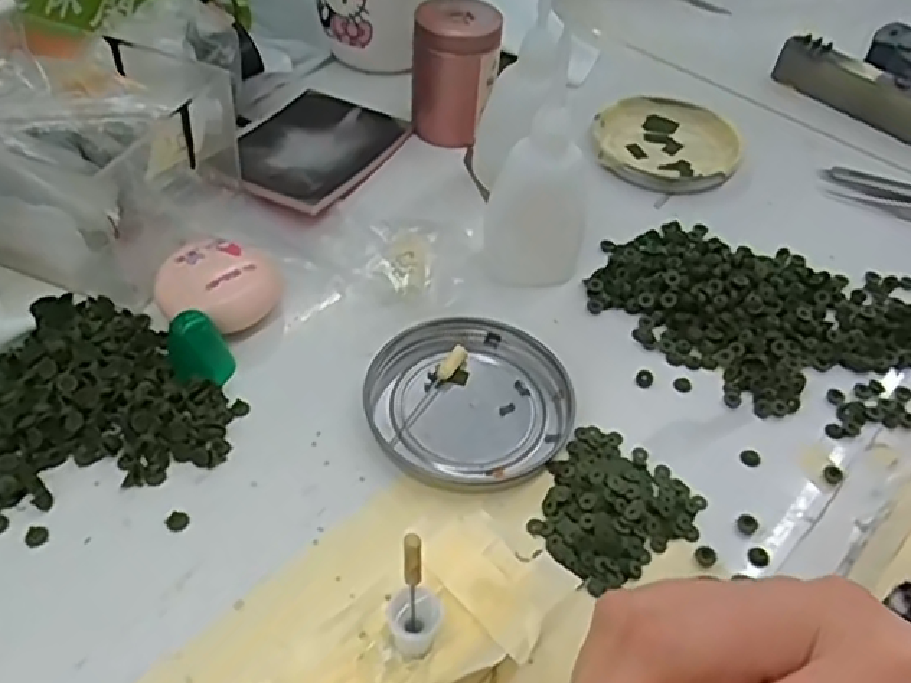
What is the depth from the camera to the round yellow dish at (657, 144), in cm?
44.5
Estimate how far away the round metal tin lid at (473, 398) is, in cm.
31.3
